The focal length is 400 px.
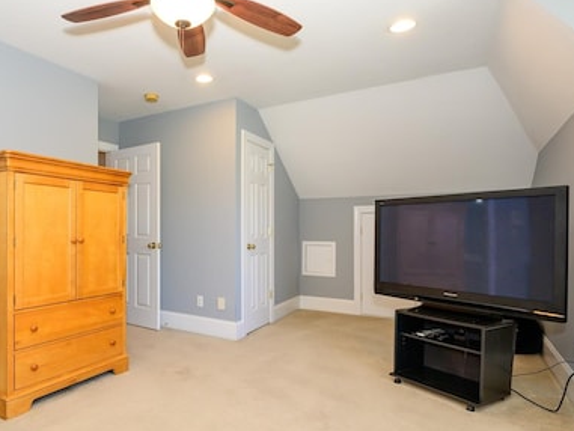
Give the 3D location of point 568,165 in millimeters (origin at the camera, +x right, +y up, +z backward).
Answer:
(1805, 325, -3077)

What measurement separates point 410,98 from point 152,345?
3.37 m

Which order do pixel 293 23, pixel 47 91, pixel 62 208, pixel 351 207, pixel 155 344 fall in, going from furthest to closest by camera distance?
pixel 351 207
pixel 155 344
pixel 47 91
pixel 62 208
pixel 293 23

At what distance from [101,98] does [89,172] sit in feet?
5.08

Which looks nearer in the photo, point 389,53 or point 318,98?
point 389,53

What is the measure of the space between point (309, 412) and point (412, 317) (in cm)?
111

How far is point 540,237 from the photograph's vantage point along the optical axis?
2.67 m

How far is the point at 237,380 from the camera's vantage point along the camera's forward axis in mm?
2867

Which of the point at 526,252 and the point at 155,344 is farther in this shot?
the point at 155,344

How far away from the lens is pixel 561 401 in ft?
8.92

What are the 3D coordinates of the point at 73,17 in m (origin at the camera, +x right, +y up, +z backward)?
(-1.01, 0.93, -1.74)

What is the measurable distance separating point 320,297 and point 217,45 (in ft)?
11.7

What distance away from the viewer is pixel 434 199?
316 centimetres

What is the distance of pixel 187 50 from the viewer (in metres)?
2.11

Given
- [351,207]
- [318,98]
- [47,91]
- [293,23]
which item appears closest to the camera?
[293,23]

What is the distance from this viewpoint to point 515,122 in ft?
13.5

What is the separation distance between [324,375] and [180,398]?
113cm

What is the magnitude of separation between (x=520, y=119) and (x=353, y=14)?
7.14 feet

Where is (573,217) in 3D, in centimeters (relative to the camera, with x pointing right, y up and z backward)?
(171, -2, -287)

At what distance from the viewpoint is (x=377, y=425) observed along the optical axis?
7.71 feet

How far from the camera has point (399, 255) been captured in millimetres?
3319

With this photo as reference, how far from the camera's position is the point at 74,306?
2.46m

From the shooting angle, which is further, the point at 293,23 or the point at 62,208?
the point at 62,208
